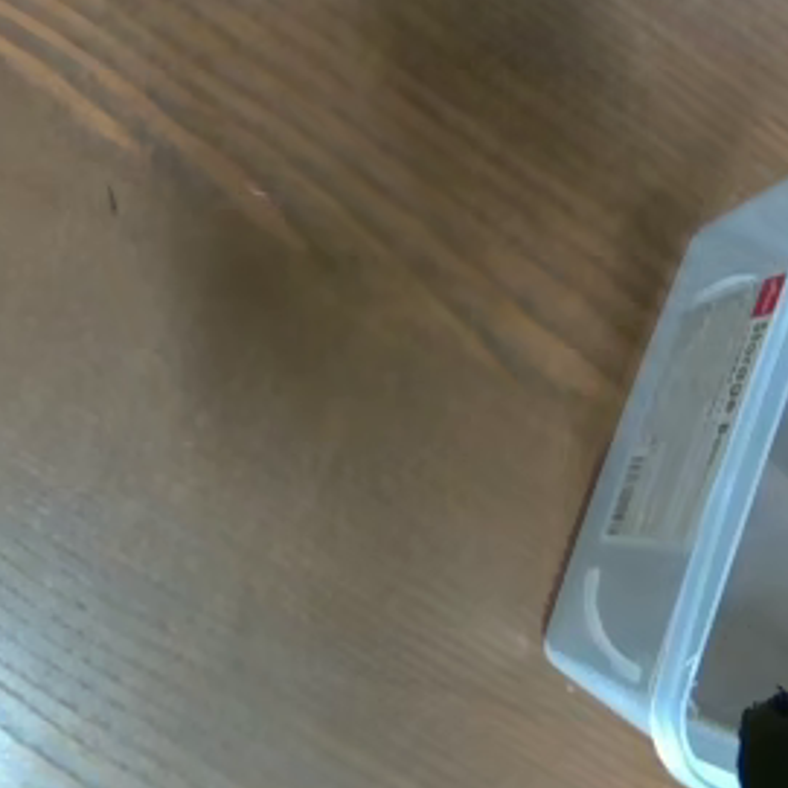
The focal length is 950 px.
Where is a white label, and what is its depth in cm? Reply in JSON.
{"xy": [670, 466], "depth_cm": 25.5}
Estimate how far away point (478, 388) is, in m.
0.318
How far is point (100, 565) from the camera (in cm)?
29.7
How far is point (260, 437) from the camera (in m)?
0.307
